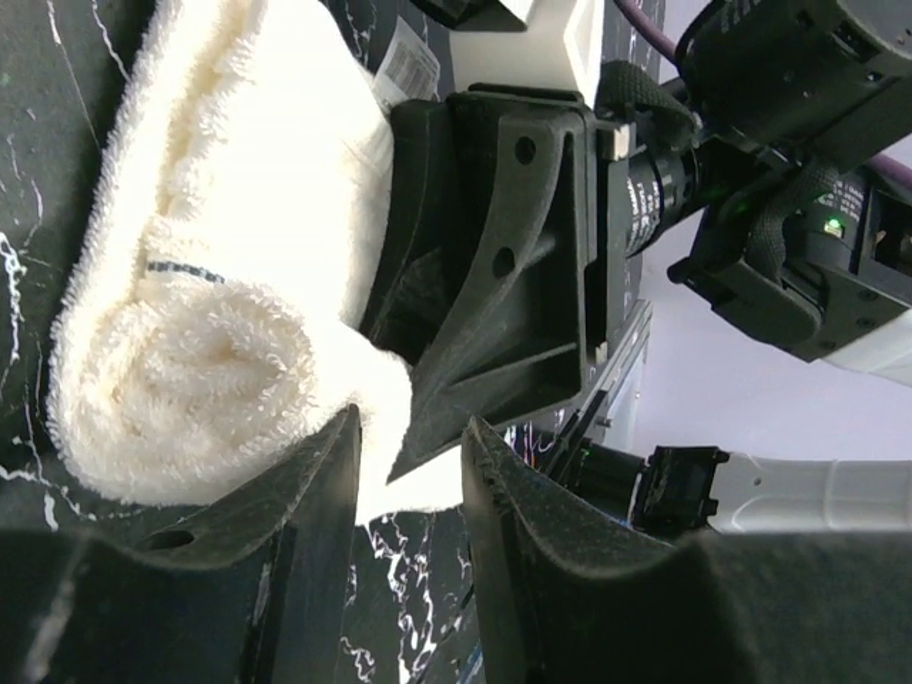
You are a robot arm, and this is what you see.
Operator: Should the hand be moved left or right to match up with the roll at (x=205, y=356)? Answer in JSON.
Robot: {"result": "left"}
Operator: How far off is the roll at (x=205, y=356) from whoever took this picture, in mm? Answer in JSON.
Robot: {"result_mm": 139}
